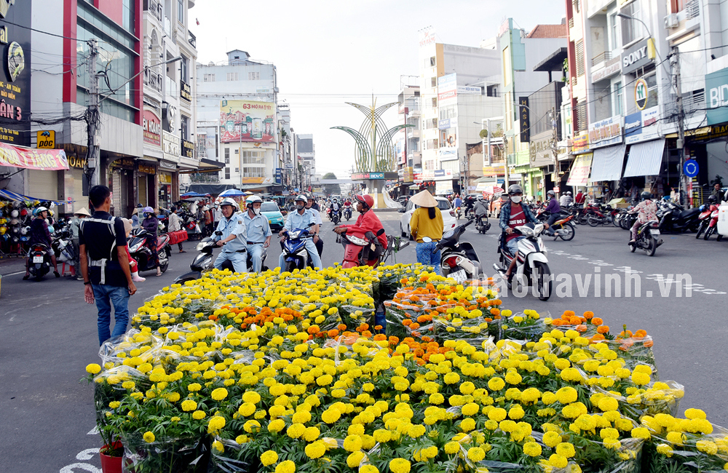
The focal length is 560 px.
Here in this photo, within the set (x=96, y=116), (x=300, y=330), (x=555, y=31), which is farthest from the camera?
(x=555, y=31)

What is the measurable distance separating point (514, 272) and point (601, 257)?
191 inches

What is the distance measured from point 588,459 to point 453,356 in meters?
0.95

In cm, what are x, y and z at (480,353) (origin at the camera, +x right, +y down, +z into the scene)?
(57, 57, 276)

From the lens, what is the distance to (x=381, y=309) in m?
5.23

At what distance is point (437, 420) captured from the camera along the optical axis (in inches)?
85.8

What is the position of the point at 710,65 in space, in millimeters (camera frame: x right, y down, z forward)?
(11532, -5711, 18750)

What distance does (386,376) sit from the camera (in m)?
2.57

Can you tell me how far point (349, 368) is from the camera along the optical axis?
2635 millimetres

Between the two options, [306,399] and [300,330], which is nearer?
[306,399]

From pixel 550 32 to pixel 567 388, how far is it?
194 ft

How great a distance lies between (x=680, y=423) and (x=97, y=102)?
18.2m

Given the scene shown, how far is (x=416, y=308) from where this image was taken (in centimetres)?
384

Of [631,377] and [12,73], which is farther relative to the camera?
[12,73]

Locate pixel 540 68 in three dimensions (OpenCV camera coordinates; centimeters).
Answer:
(1207, -1147, 3847)

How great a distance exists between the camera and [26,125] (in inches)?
703

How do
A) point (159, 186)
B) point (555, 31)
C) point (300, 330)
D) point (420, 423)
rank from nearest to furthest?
1. point (420, 423)
2. point (300, 330)
3. point (159, 186)
4. point (555, 31)

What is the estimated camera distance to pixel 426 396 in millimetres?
2441

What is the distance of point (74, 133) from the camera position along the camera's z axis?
1884 centimetres

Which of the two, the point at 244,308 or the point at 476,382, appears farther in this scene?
the point at 244,308

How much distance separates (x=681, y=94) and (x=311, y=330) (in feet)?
72.2

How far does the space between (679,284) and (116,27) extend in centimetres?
2361

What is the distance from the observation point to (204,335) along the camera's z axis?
130 inches
